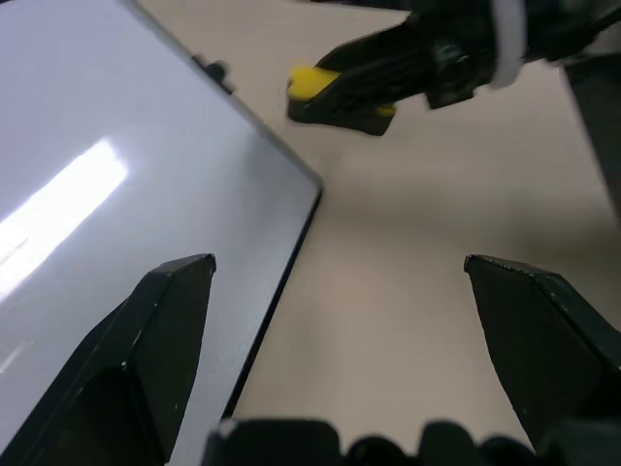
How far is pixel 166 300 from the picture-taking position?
70 millimetres

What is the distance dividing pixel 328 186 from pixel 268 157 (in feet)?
0.185

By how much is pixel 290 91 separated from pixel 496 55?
104 millimetres

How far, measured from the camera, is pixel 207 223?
8.32 inches

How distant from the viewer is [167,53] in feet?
0.767

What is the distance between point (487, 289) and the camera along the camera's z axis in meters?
0.094

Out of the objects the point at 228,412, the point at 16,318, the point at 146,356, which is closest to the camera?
the point at 146,356

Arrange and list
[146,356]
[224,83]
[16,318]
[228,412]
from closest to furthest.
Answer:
[146,356], [16,318], [228,412], [224,83]

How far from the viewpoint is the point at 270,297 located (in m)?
0.223

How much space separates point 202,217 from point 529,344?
6.81 inches

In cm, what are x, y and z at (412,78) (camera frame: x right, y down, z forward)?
(5.1, -7.8, 19.0)

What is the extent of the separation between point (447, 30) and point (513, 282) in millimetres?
151

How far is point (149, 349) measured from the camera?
64mm

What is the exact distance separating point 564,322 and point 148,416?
7.3cm

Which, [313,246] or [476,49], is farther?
[313,246]

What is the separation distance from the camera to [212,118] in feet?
0.789

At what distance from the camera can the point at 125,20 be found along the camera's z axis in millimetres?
223

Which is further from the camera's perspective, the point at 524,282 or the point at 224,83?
the point at 224,83

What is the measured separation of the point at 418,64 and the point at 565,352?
0.160 meters

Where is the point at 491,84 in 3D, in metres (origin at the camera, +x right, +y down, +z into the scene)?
(0.096, -0.079, 0.201)

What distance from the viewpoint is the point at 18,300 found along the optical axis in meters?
0.144

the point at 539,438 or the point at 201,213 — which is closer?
the point at 539,438

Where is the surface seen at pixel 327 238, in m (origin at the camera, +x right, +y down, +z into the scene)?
(0.012, 0.002, 0.264)
